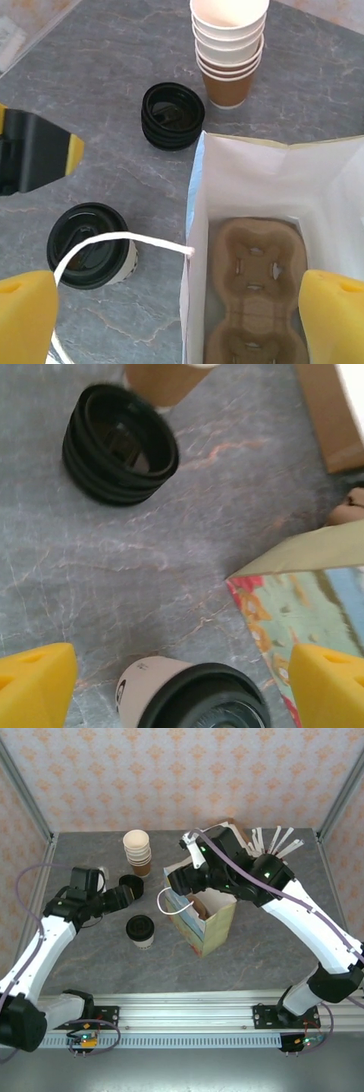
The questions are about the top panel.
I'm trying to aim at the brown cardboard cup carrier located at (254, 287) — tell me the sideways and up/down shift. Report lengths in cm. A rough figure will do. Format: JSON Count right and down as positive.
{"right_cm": 9, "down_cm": 23}

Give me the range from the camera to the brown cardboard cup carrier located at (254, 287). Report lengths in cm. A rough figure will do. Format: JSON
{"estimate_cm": 39}

